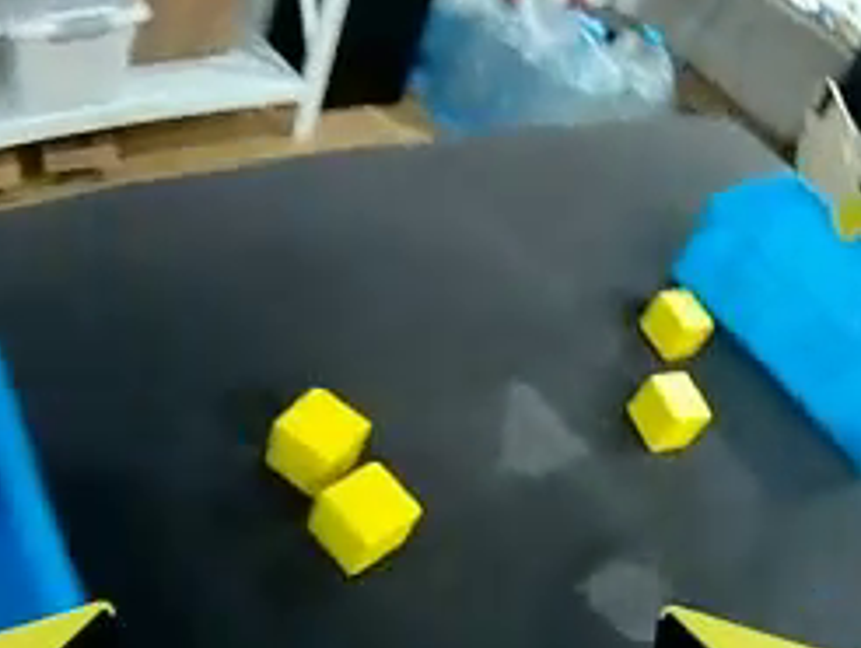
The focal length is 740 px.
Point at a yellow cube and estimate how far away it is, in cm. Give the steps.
Pixel: (362, 516)
Opposite edges: (330, 550), (397, 483)
Size in the image = √((397 − 330)² + (550 − 483)²) = 95 px
Real size ≈ 3.9 cm
Depth = focal length × real size ÷ size in the image = 740 × 3.9 ÷ 95 = 30.4 cm
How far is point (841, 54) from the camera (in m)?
2.297
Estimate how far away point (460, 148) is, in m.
0.560
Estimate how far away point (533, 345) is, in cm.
42.8
